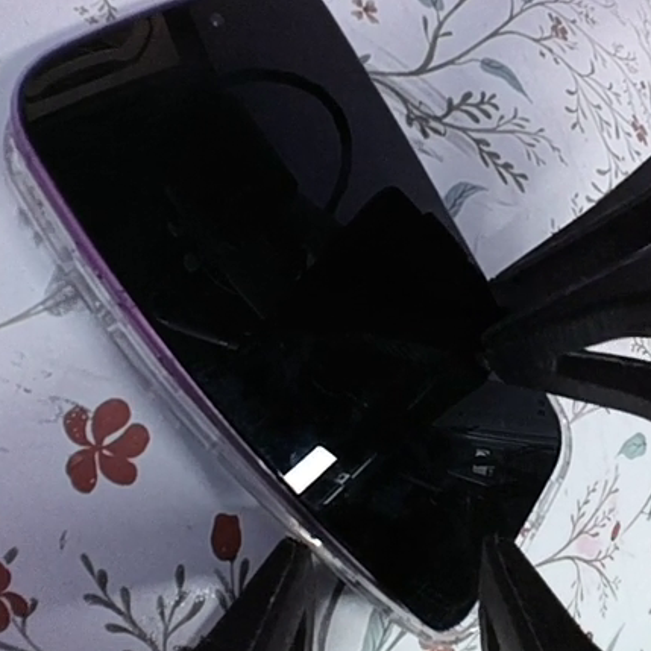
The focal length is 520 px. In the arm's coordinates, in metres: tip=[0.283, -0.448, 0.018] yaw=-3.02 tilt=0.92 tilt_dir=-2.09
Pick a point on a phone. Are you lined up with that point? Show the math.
Phone: pixel (219, 176)
Where the gripper would land if lowered vertically: (386, 557)
Offset right in the picture ≈ -0.040 m
Offset up in the picture ≈ 0.070 m
Picture right, in the arm's axes = (cos(yaw), sin(yaw)) = (cos(-3.02), sin(-3.02)) = (-0.993, -0.121)
Picture up, in the arm's axes = (-sin(yaw), cos(yaw)) = (0.121, -0.993)
Move = offset right × picture right + offset up × picture up = -0.040 × (-0.993, -0.121) + 0.070 × (0.121, -0.993) = (0.048, -0.065) m
Target = tip + move = (0.283, -0.448) + (0.048, -0.065) = (0.331, -0.513) m
Length of the move = √(0.048² + (-0.065)²) = 0.081 m
Lined up (within 0.02 m)? 0.081 ≥ 0.02, so no
